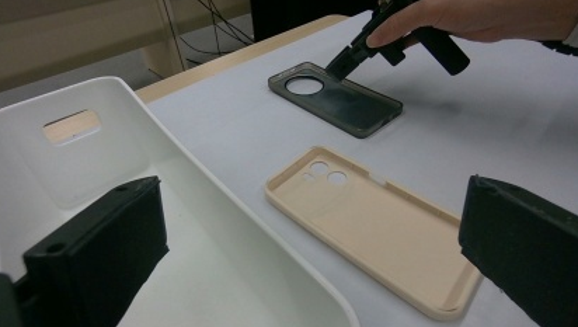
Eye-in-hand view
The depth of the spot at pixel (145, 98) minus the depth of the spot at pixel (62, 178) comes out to 20.3 cm.
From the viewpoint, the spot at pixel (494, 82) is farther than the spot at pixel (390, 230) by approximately 16.3 cm.
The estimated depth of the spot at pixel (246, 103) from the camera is 39.7 cm.
